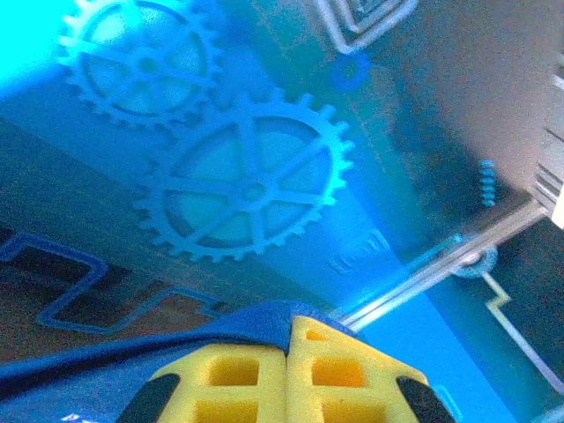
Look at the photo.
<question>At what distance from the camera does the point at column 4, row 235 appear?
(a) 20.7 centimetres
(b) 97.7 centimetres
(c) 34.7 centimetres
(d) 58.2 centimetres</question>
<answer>(c)</answer>
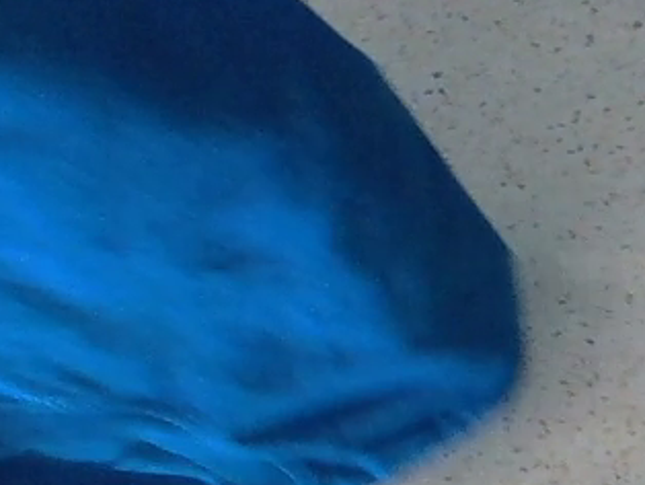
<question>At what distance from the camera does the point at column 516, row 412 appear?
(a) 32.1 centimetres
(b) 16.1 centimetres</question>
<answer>(a)</answer>
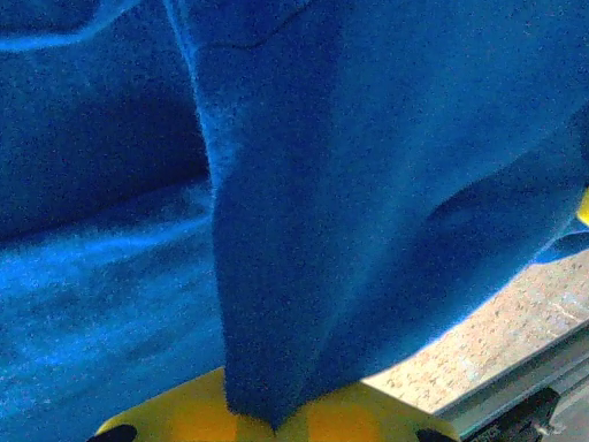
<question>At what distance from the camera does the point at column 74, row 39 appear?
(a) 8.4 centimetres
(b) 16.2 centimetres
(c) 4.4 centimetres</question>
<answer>(a)</answer>
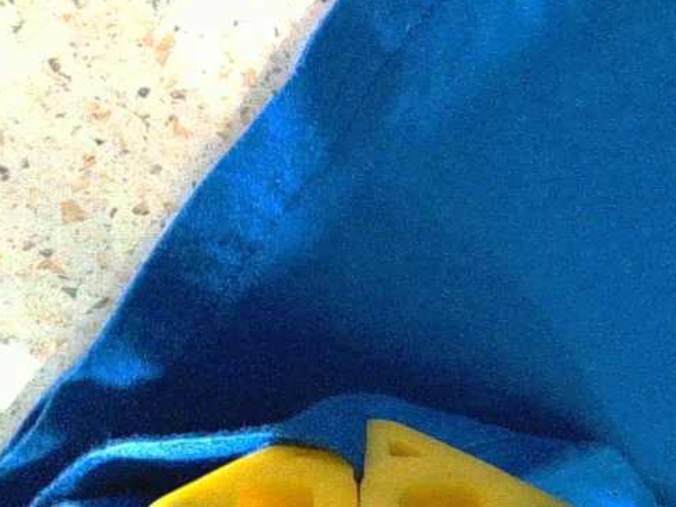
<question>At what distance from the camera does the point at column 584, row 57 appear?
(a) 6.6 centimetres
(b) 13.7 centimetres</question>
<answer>(b)</answer>
